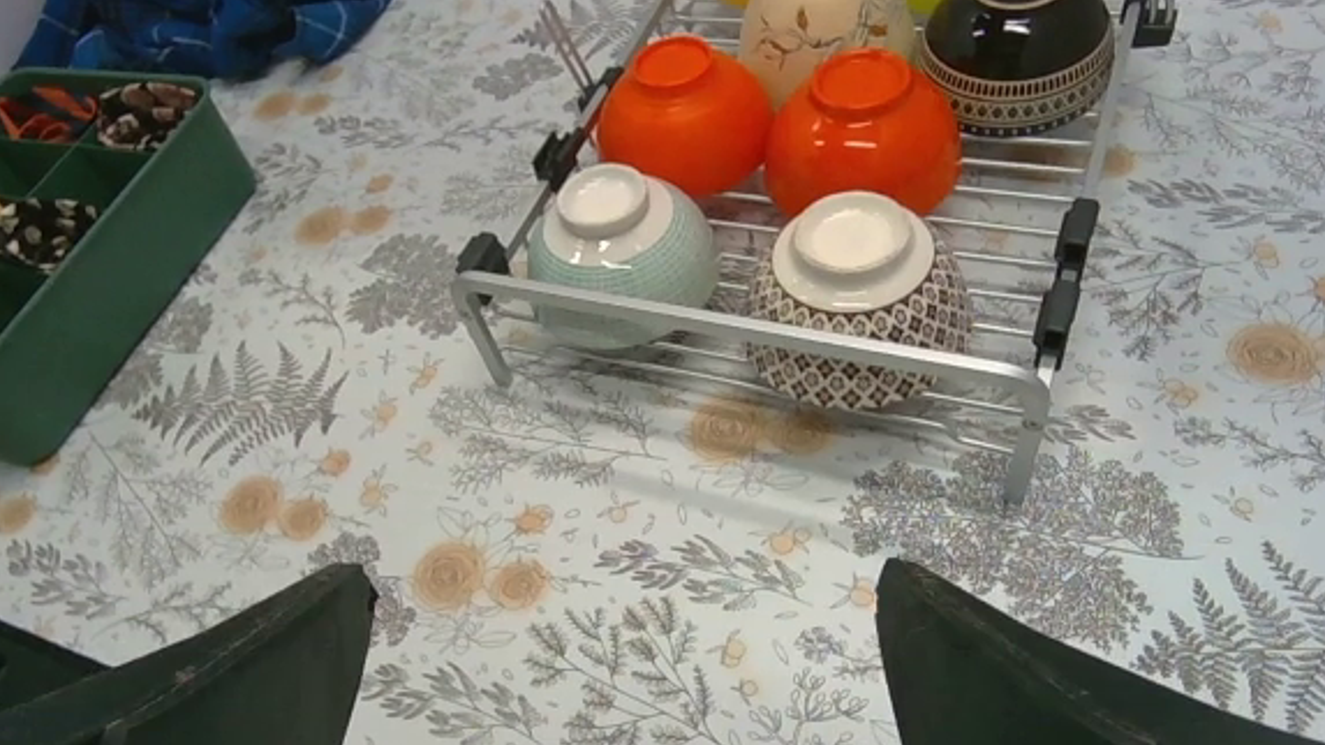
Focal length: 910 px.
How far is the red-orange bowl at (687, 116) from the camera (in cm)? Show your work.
Actual span: about 9.3 cm
Opposite edges: (615, 84), (763, 144)
Span in the image = sqrt((763 - 615)^2 + (144 - 84)^2) = 160 px
Distance = focal length * actual span / span in the image = 910 * 9.3 / 160 = 52.9 cm
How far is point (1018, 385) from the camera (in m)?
0.375
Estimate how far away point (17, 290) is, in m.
0.634
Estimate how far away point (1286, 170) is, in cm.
51.4
